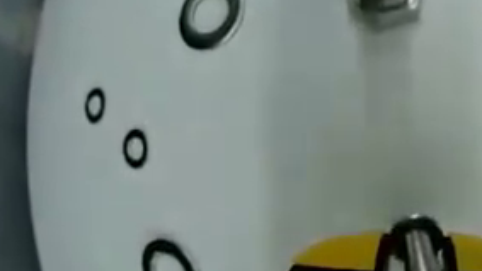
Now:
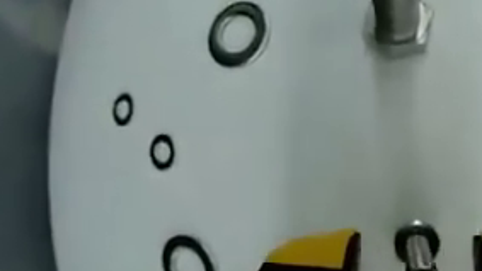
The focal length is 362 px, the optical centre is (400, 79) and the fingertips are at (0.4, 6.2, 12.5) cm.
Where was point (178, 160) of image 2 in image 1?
[152, 156]
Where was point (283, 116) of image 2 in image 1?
[261, 101]
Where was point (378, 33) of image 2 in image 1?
[364, 0]
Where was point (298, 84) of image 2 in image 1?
[277, 63]
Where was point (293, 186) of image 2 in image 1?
[275, 179]
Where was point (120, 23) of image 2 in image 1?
[93, 13]
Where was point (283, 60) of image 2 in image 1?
[261, 38]
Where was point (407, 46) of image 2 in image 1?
[398, 13]
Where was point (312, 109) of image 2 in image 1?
[293, 91]
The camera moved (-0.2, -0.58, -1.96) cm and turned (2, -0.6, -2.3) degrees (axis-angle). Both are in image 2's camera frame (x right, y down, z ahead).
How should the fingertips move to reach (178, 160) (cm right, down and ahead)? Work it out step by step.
Match in image 1: (152, 156)
Lens distortion: too large to triangulate
Depth ≈ 15.6 cm
Right of the camera ≈ -11.3 cm
Down from the camera ≈ 4.1 cm
Offset = (right, down, depth) - fingertips = (-11.3, 4.1, 15.6) - (0.4, 6.2, 12.5) = (-11.7, -2.1, 3.1) cm
Between the fingers? no
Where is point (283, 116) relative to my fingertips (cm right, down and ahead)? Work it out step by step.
Match in image 1: (261, 101)
Lens distortion: too large to triangulate
Depth ≈ 16.1 cm
Right of the camera ≈ -5.4 cm
Down from the camera ≈ 1.7 cm
Offset = (right, down, depth) - fingertips = (-5.4, 1.7, 16.1) - (0.4, 6.2, 12.5) = (-5.8, -4.5, 3.6) cm
Between the fingers? no
